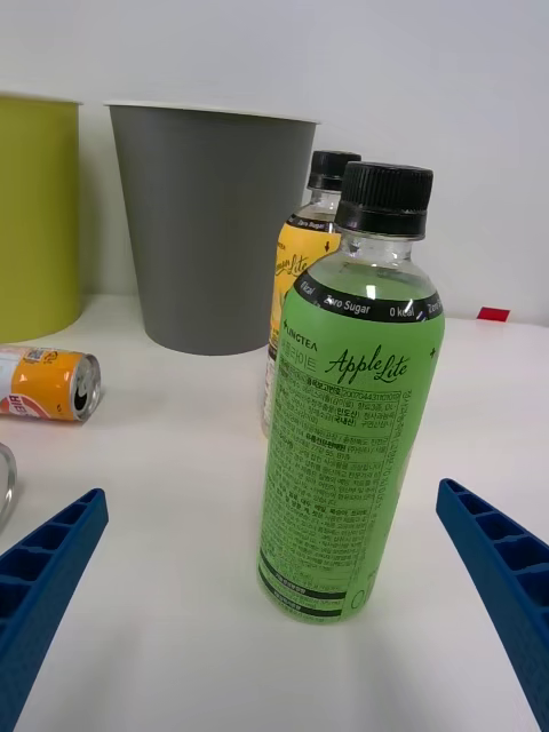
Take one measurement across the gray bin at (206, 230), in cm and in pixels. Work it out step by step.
Actual size ≈ 22.5 cm
Edges: (188, 353), (211, 111)
Size in pixels = √((211 - 188)² + (353 - 111)²) = 243 px
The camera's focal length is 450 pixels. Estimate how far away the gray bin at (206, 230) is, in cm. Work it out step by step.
Distance = focal length · actual size / size in pixels = 450 · 22.5 / 243 = 41.7 cm
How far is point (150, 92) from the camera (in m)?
0.495
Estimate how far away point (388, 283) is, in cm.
15.2
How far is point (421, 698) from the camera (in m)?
0.193
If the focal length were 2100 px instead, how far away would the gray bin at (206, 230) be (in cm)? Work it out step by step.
Distance = focal length · actual size / size in pixels = 2100 · 22.5 / 243 = 194.4 cm
